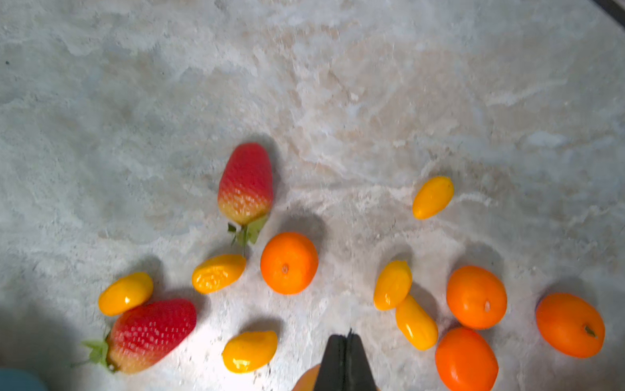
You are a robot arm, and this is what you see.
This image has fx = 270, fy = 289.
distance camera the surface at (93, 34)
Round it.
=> 25 centimeters
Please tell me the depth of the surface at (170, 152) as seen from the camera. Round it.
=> 24 centimeters
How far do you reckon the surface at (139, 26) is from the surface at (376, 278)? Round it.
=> 28 centimeters
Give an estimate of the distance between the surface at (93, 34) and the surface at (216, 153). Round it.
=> 14 centimeters
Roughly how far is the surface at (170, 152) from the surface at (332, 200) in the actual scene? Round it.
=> 14 centimeters
